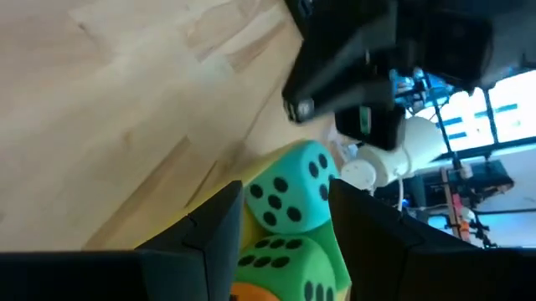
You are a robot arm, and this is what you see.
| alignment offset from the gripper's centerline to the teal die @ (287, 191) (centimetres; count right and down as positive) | 1.1, 7.7 |
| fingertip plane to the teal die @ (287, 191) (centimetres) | 14.3 |
